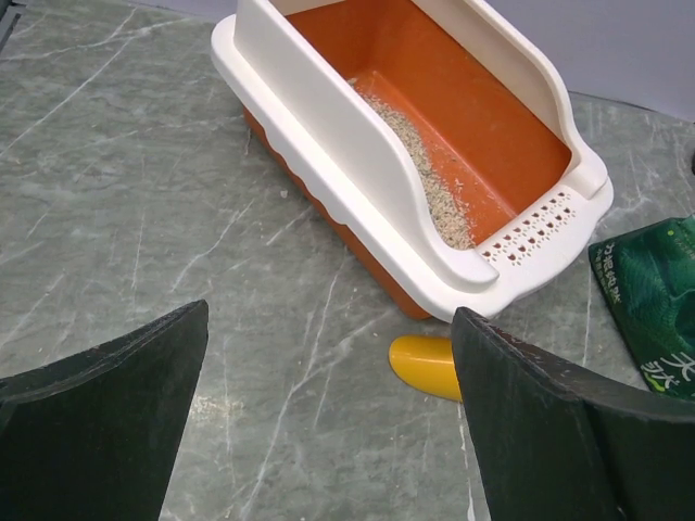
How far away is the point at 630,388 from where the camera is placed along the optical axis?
0.080 meters

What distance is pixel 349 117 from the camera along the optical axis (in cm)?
33.2

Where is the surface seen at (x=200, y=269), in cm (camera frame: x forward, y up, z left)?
(41.1, -0.6, 14.1)

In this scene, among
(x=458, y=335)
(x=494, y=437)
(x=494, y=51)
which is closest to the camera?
(x=494, y=437)

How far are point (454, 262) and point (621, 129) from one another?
0.563 m

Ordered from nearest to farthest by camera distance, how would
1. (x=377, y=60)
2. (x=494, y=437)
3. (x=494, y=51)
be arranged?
(x=494, y=437) → (x=494, y=51) → (x=377, y=60)

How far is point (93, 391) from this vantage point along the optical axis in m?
0.082

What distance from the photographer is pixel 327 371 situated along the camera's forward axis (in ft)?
1.296

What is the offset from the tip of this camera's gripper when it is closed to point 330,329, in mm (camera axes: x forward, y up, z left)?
(265, -47, 9)

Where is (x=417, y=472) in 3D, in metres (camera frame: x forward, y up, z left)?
(0.373, -0.185, -0.063)

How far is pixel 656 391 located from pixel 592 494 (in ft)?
1.661

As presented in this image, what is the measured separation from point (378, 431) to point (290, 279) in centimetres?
16.7

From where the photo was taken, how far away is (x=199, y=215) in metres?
0.437

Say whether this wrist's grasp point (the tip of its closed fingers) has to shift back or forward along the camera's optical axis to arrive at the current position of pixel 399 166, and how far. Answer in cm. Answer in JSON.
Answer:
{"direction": "forward", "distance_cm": 16.8}

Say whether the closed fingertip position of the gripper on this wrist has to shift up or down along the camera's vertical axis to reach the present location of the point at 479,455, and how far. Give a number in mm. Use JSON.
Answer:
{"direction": "down", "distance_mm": 36}

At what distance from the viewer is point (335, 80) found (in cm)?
32.9

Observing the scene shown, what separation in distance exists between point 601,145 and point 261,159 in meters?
0.528

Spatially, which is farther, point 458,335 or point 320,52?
point 320,52

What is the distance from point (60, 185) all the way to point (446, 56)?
449 millimetres

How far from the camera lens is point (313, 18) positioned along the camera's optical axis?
0.464 metres

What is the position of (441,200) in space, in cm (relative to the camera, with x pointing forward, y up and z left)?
(50.9, 7.5, -11.4)

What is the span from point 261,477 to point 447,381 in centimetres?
18.3

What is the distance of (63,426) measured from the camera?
0.241 feet

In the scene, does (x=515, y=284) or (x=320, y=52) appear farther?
(x=320, y=52)

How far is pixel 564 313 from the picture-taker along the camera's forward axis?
0.492 m

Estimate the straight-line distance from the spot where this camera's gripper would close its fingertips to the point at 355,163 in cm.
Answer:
22.2

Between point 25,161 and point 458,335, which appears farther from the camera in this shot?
point 25,161
